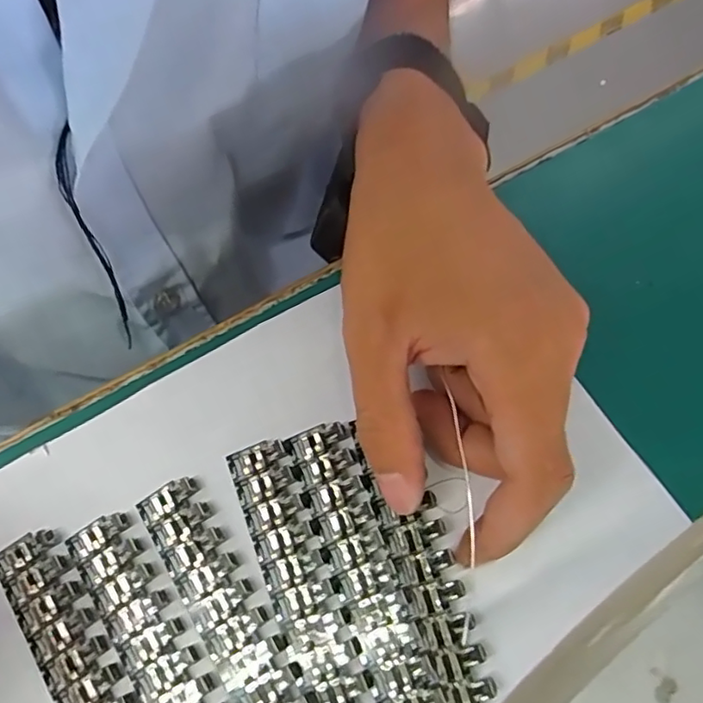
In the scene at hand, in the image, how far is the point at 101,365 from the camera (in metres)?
0.319

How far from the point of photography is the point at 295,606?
8.31 inches

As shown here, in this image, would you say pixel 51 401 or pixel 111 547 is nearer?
pixel 111 547

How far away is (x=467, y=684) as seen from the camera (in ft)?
0.644

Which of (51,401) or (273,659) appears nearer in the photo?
(273,659)

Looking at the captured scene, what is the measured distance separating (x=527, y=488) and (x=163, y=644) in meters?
0.138

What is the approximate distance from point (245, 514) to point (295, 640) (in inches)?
1.94

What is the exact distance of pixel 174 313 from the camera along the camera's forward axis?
300 millimetres

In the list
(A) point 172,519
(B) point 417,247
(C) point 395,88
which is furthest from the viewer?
(C) point 395,88

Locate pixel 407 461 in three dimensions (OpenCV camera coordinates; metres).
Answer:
(0.019, 0.038, 0.202)

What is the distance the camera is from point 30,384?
0.313 meters

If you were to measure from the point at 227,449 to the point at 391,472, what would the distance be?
0.069 meters

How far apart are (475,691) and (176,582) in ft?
0.370

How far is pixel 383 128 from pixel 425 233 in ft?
0.196

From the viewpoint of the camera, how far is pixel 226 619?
208mm

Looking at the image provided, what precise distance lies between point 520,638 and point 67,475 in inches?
7.19

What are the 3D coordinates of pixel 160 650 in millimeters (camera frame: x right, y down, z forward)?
(-68, 106, 204)

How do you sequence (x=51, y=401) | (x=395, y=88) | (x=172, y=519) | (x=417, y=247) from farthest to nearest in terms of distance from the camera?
(x=51, y=401) > (x=395, y=88) > (x=172, y=519) > (x=417, y=247)

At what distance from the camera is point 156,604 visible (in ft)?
0.693

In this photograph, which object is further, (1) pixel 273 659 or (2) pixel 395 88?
(2) pixel 395 88

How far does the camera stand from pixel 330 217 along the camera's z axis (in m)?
0.285

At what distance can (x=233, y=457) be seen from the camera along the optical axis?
234 millimetres

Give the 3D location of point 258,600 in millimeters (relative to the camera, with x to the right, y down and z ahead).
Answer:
(-34, 91, 212)
